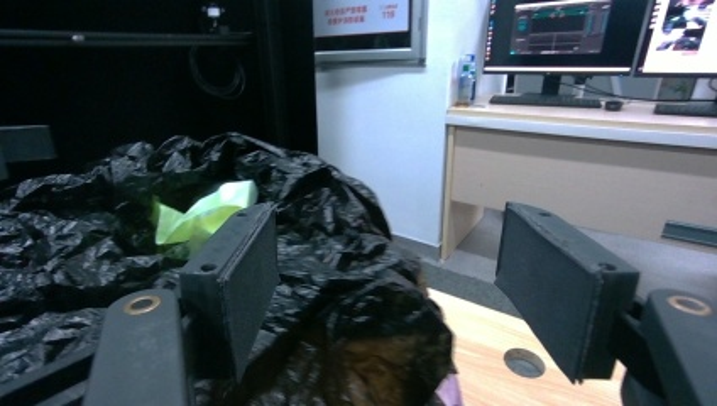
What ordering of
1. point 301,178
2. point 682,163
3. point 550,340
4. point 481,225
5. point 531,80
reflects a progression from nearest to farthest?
point 550,340
point 301,178
point 682,163
point 531,80
point 481,225

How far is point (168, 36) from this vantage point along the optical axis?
130.6 cm

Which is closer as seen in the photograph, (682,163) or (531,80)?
(682,163)

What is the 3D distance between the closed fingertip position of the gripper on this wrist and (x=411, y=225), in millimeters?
1743

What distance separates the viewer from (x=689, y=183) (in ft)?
3.76

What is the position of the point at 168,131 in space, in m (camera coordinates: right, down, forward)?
(-0.752, -0.285, 1.453)

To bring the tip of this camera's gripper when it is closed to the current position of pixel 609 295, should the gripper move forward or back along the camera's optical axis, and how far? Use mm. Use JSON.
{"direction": "back", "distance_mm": 46}

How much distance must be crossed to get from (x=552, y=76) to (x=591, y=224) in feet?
2.35

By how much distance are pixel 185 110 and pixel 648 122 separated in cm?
167.9

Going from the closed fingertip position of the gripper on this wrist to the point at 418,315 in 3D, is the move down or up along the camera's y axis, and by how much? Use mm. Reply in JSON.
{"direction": "down", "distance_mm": 38}

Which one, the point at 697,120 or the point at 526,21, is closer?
the point at 697,120

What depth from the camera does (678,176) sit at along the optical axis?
3.795 ft

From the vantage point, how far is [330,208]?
0.18m

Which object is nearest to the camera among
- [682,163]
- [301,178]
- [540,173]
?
[301,178]

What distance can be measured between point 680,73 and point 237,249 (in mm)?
1819

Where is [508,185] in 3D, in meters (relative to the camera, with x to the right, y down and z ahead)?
(0.617, -0.072, 1.502)

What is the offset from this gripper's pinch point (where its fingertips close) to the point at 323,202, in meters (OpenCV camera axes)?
(-0.026, -0.007, 0.076)

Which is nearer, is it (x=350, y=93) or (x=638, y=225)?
(x=638, y=225)

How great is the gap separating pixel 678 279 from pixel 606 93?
2.935 ft

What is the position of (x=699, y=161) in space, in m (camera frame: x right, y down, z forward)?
(1.045, -0.126, 1.115)

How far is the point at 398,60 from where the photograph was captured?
5.130 feet

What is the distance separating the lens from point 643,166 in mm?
1203

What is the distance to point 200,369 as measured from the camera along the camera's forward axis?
7.0 centimetres

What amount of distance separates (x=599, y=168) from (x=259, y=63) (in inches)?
55.41

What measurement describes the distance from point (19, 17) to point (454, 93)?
144.1 centimetres

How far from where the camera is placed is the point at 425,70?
1.51 m

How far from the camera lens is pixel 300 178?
0.20 meters
